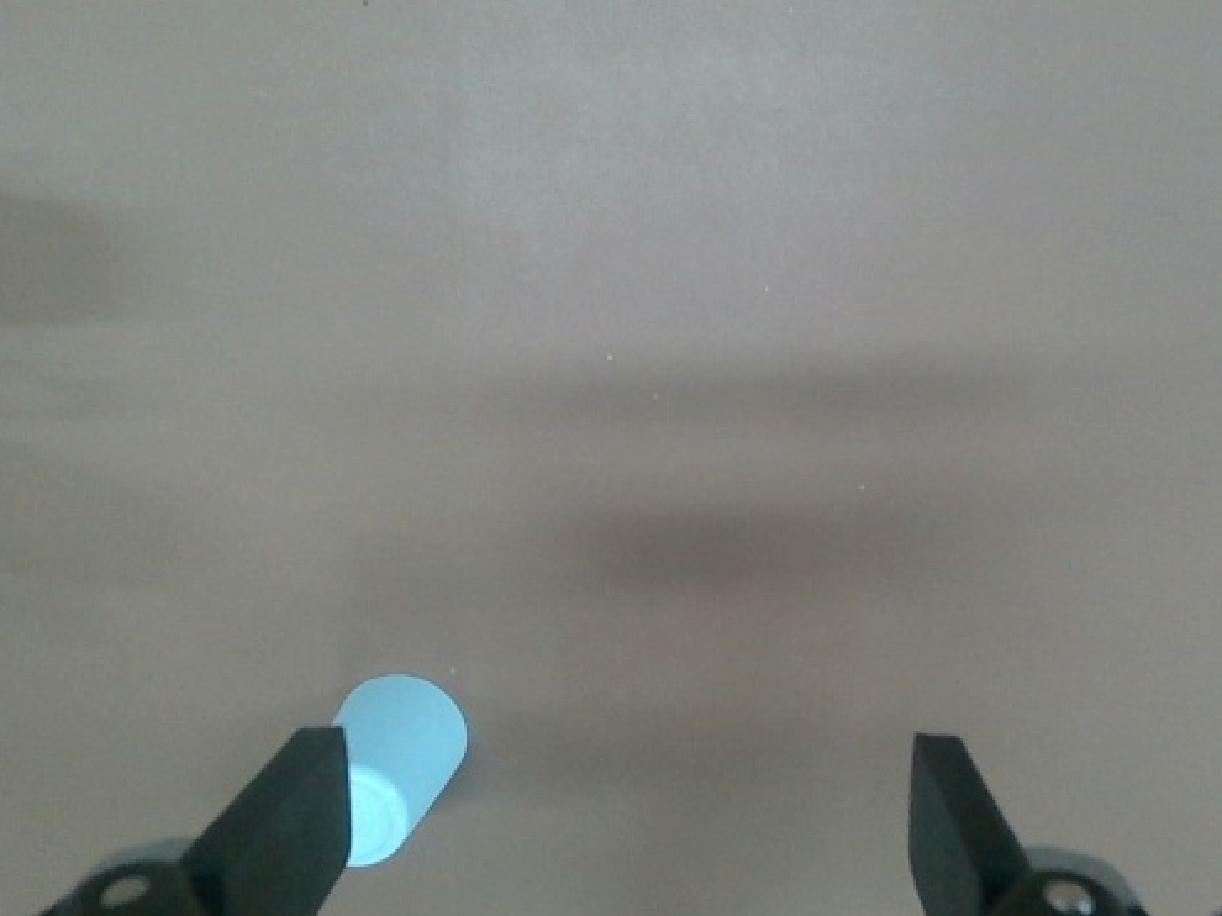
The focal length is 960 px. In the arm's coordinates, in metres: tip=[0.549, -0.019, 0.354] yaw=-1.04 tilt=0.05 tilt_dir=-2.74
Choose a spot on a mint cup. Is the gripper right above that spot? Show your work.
Mint cup: pixel (403, 724)
Spot straight below the gripper: (680, 407)
Offset right in the image ~ -0.150 m
Offset up in the image ~ -0.166 m
Image right, in the arm's axes = (cos(yaw), sin(yaw)) = (cos(-1.04), sin(-1.04)) = (0.506, -0.862)
Image up, in the arm's axes = (-sin(yaw), cos(yaw)) = (0.862, 0.506)
Move = offset right * image right + offset up * image up = -0.150 * (0.506, -0.862) + (-0.166) * (0.862, 0.506) = (-0.219, 0.045) m
New position = tip + move = (0.549, -0.019) + (-0.219, 0.045) = (0.330, 0.026) m
Length of the move = sqrt((-0.219)**2 + 0.045**2) = 0.224 m
Lined up (within 0.02 m)? 0.224 >= 0.02, so no
